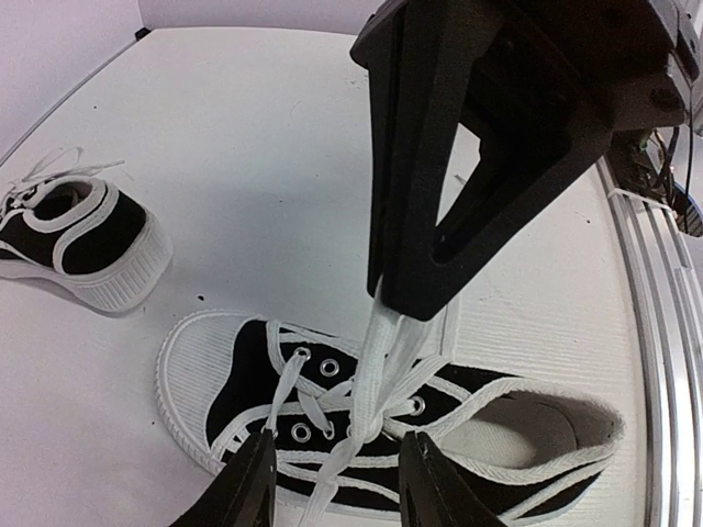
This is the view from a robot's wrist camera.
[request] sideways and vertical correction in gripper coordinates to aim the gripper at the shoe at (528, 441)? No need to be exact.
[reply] You'd move 10 cm right and 7 cm down.
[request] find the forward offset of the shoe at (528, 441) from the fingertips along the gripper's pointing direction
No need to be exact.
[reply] The shoe at (528, 441) is 4 cm ahead.
